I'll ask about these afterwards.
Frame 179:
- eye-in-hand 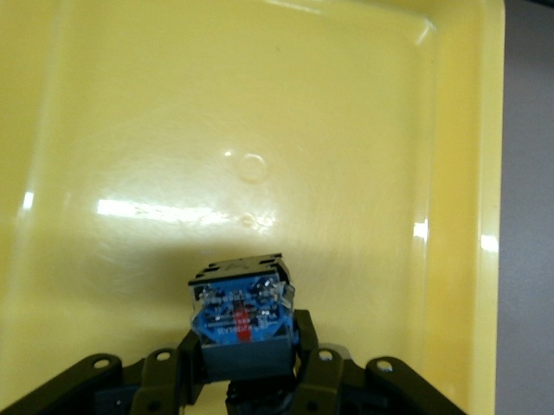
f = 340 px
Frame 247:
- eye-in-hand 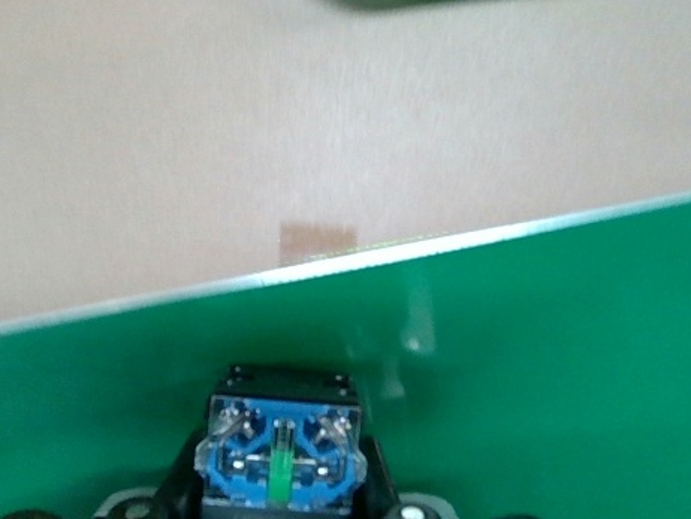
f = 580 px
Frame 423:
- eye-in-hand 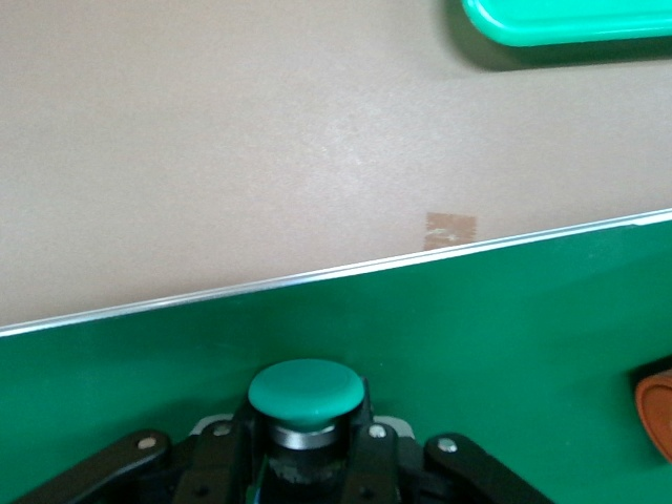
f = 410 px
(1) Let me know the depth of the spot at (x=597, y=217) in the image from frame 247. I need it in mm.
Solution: 154 millimetres.
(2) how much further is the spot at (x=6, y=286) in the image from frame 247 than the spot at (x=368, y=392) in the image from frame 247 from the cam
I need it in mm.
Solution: 65 millimetres.
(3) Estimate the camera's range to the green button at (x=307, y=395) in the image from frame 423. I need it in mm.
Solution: 133 millimetres.
